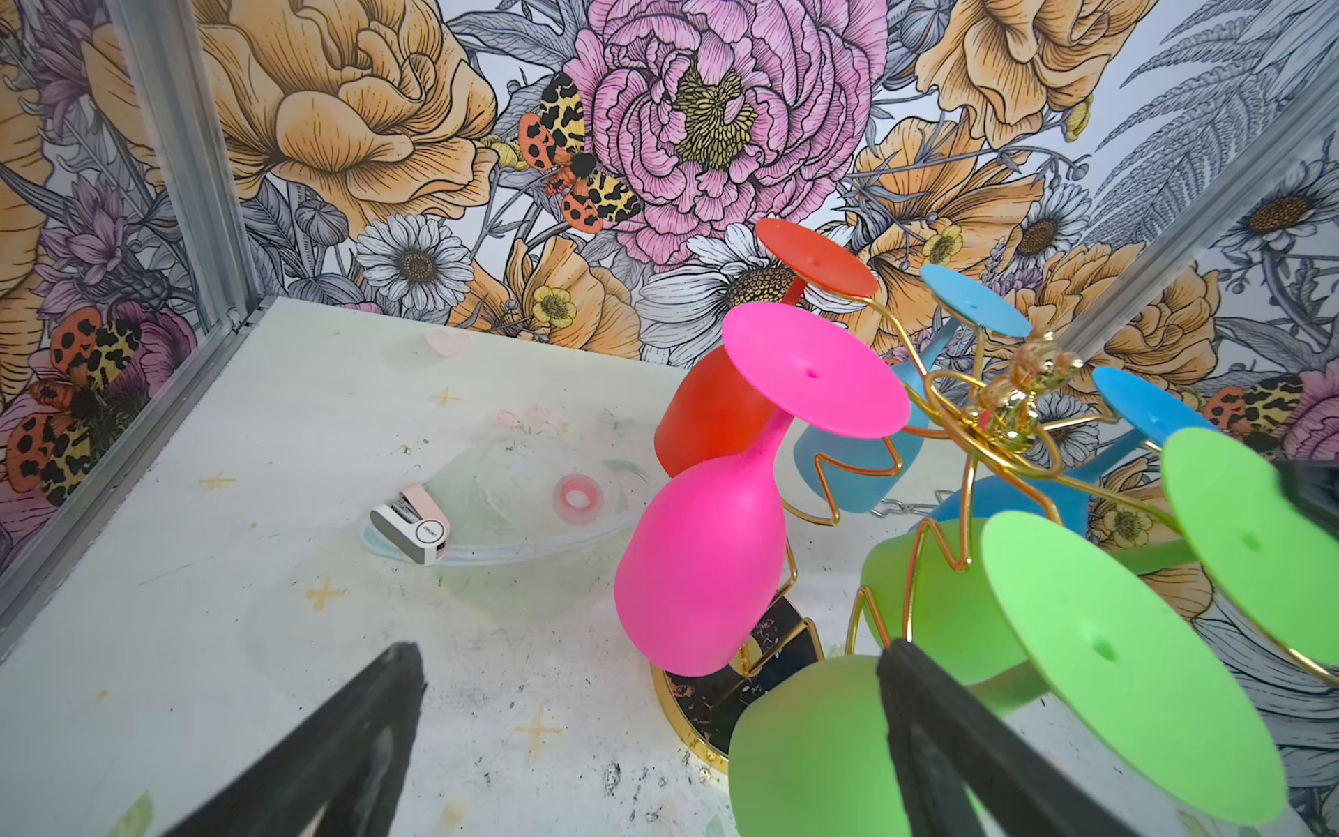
**The small stapler — how long is it? No need to be exact.**
That's around 6 cm.

**Compute the depth of the small stapler in camera coordinates. No need to be exact.**
I'd say 38 cm.

